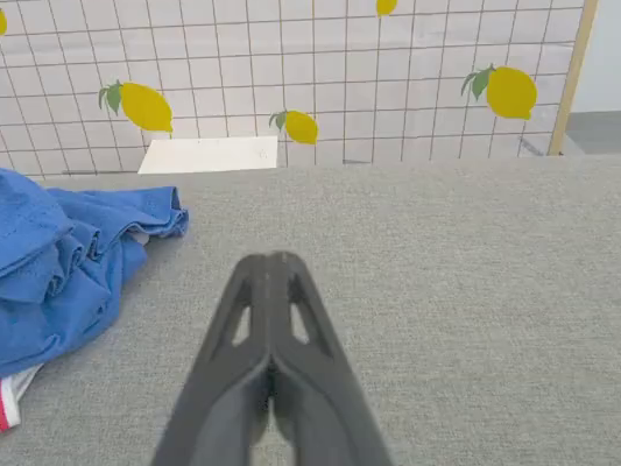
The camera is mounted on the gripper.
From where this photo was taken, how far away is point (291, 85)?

approx. 90.6 centimetres

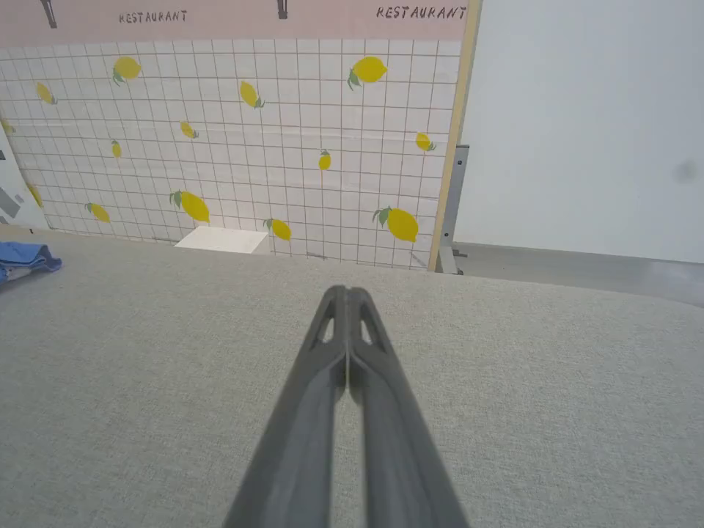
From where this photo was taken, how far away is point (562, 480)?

approx. 23.4 centimetres

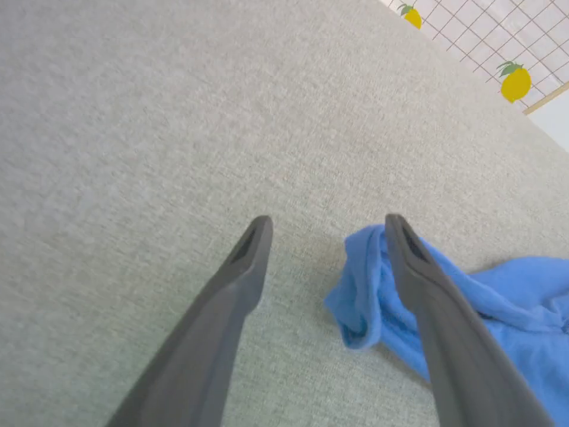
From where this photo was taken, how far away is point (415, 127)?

approx. 22.4 centimetres

